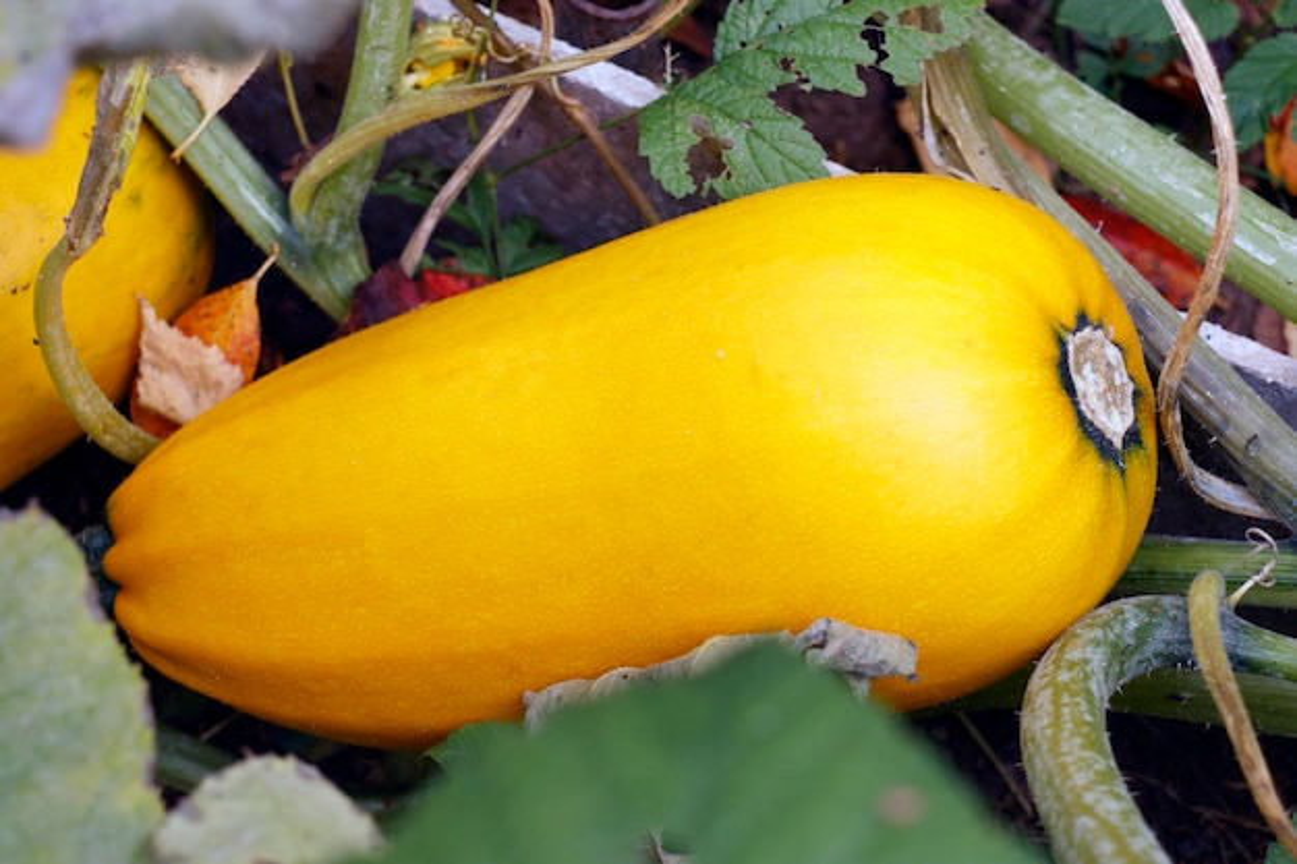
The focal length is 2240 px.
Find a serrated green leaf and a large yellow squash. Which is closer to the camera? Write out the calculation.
Serrated green leaf: pixel (726, 137), depth ≈ 65.6 cm
Large yellow squash: pixel (661, 467), depth ≈ 58.2 cm
Compare the depths: 58.2 < 65.6
Closer: large yellow squash
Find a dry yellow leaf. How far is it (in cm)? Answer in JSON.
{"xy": [181, 371], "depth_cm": 70.5}
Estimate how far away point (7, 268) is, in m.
0.654
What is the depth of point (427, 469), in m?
0.603
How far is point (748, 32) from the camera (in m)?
0.665
